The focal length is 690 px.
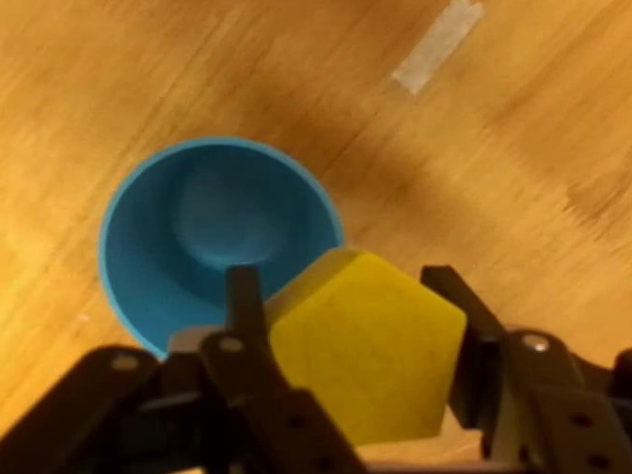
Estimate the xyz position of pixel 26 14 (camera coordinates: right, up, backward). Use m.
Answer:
(-0.121, 0.094, -0.280)

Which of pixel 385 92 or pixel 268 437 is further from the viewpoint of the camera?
pixel 385 92

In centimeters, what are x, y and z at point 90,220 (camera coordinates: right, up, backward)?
(-10.1, 0.7, -29.8)

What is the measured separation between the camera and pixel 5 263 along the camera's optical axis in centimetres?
30.0

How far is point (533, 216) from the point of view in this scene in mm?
309

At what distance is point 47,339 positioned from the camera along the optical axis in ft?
1.011

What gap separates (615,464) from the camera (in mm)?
92

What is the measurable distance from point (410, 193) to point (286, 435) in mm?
222

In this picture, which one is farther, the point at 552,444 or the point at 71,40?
the point at 71,40

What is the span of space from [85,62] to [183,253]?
0.300ft

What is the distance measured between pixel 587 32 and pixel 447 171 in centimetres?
7.6

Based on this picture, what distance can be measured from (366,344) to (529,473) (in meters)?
0.052

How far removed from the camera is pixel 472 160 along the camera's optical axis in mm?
303

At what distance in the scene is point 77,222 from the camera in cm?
29.8

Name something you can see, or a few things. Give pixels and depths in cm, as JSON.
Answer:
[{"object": "pale tape strip", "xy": [438, 45], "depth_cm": 29.3}]

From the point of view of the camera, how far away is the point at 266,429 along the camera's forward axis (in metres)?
0.093

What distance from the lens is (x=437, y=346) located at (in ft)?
0.485
